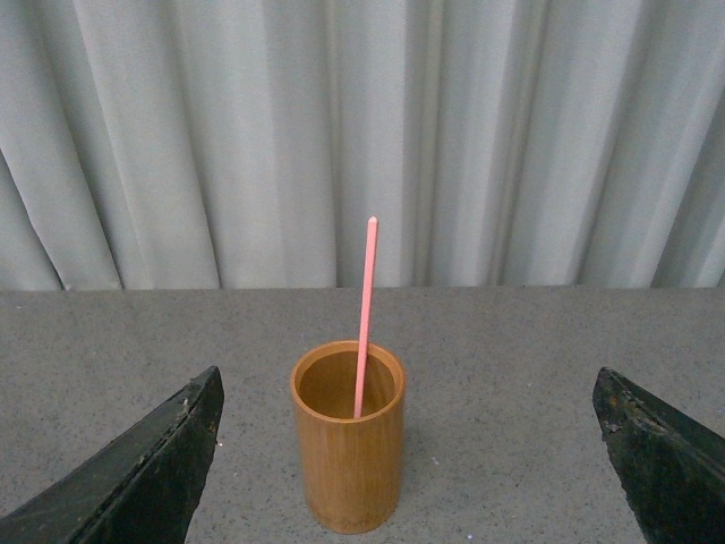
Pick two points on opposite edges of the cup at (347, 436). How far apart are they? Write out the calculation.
Real size ≈ 7.3 cm
Edges: (298, 436), (402, 436)
Apparent size = 402 - 298 = 104 px
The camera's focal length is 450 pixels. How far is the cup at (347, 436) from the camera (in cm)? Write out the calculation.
Distance from the camera = focal length × real size / apparent size = 450 × 7.3 / 104 = 31.6 cm
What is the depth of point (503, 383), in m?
0.488
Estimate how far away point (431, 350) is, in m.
0.537
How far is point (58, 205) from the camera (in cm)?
57.2
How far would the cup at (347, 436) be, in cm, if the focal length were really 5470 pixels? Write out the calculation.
Distance from the camera = focal length × real size / apparent size = 5470 × 7.3 / 104 = 384.0 cm
